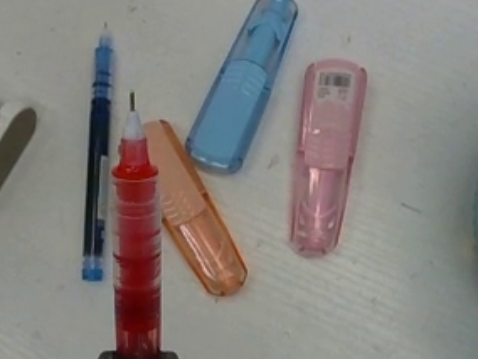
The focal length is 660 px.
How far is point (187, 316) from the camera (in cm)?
30.0
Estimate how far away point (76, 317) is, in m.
0.308
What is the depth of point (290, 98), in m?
0.301
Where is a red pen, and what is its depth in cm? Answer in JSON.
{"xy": [138, 238], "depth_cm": 12.5}
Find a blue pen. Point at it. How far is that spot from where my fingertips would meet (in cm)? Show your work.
Where the fingertips would meet: at (143, 353), depth ≈ 14.9 cm
Blue pen: at (100, 155), depth ≈ 30.7 cm
Forward = object depth − fingertip depth = 30.7 − 14.9 = 15.8 cm
Right of the fingertips ≈ -2.1 cm
Down from the fingertips ≈ -7.2 cm
Distance = √(forward² + right² + down²) = √(15.8² + (-2.1)² + (-7.2)²) = 17.5 cm
